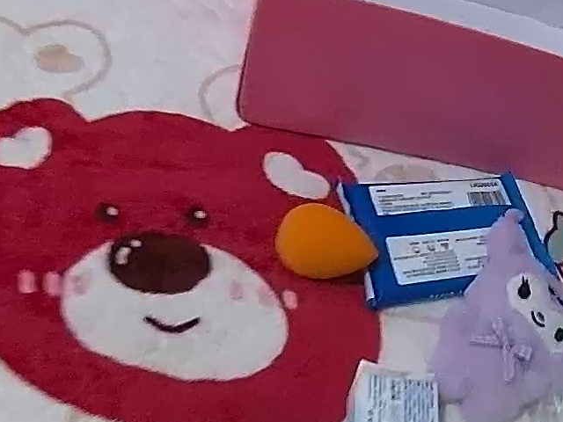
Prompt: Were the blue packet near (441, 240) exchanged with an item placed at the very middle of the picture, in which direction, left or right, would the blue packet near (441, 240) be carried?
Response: left

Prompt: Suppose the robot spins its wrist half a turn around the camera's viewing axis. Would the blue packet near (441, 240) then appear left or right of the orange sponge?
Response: left

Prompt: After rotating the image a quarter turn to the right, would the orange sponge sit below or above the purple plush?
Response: above

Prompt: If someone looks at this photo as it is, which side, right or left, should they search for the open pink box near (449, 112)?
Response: right

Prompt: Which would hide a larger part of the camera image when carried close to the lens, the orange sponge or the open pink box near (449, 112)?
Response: the open pink box

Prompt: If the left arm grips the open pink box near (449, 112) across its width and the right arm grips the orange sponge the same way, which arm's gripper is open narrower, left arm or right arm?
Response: right arm

